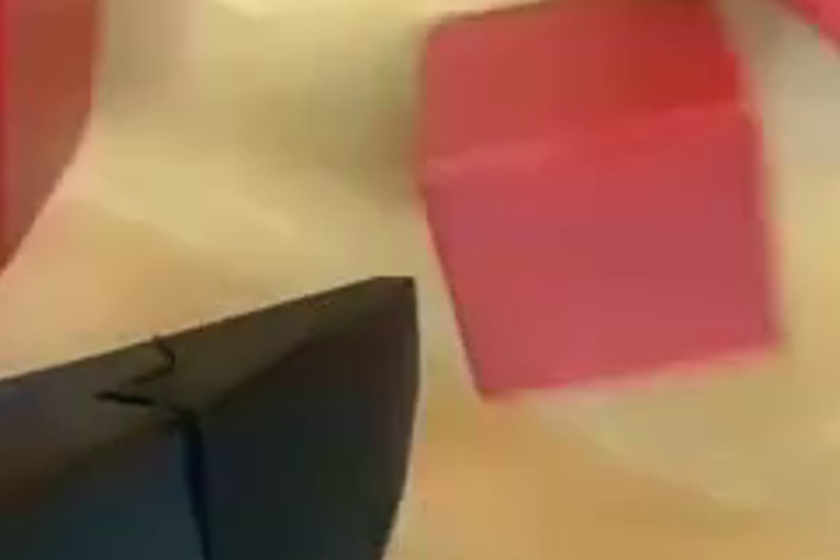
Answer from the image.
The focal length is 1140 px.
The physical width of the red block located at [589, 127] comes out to 30 millimetres.
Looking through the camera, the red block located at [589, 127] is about 100 millimetres away.
